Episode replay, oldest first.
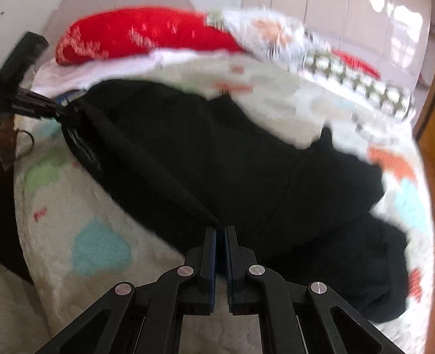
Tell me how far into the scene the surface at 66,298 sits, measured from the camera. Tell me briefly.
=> The depth is 3.8 inches.
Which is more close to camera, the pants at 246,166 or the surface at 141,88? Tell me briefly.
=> That's the pants at 246,166.
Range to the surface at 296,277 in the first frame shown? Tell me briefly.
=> Estimated at 4.8 inches.
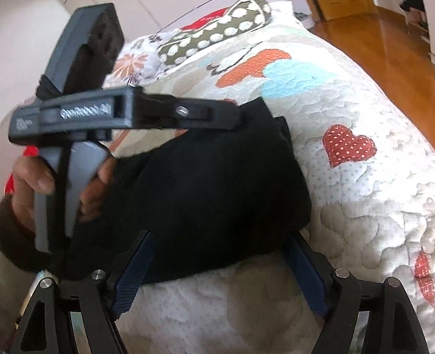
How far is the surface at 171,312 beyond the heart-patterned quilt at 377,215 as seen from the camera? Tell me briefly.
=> 1.0 inches farther.
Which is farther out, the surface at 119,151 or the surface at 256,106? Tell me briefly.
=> The surface at 119,151 sits farther back.
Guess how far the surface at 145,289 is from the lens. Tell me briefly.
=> Around 5.6 inches.
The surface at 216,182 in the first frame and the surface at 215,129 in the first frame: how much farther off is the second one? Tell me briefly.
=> The surface at 215,129 in the first frame is farther by 2.5 inches.
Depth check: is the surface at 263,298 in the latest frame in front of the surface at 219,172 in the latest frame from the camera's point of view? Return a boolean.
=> true
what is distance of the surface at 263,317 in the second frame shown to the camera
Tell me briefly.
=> 3.7 inches or so.
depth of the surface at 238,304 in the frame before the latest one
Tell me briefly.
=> That's 2.5 inches.
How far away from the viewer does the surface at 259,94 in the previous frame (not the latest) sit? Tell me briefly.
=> It's roughly 15.0 inches from the lens.
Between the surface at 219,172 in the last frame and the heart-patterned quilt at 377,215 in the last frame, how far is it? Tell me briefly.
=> Looks like 4.4 inches.
